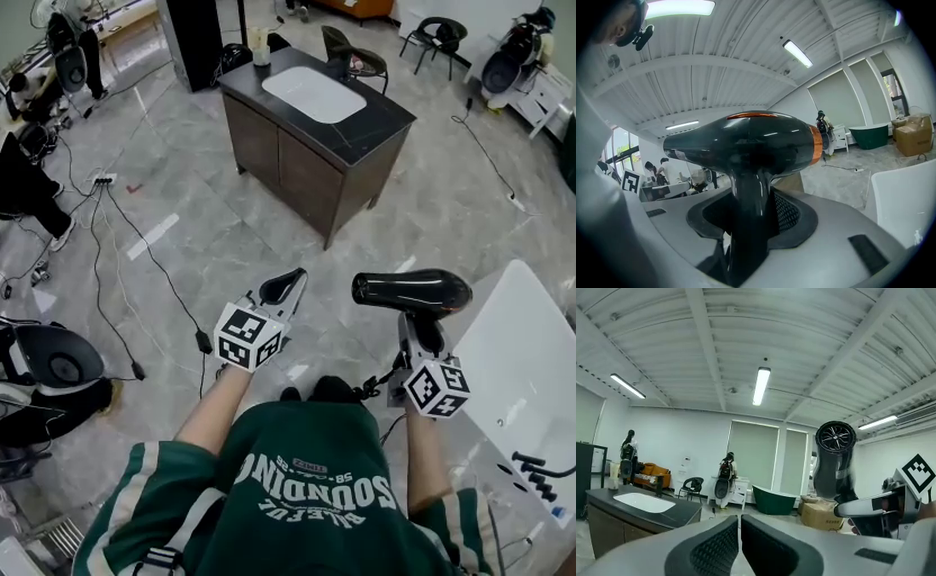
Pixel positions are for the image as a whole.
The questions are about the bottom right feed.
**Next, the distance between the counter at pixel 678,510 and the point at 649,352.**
Roughly 2.73 metres in a straight line.

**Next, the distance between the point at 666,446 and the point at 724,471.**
Roughly 2.31 metres in a straight line.

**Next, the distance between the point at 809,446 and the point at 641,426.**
Roughly 5.85 metres in a straight line.

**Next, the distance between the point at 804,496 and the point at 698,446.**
Roughly 3.44 metres in a straight line.

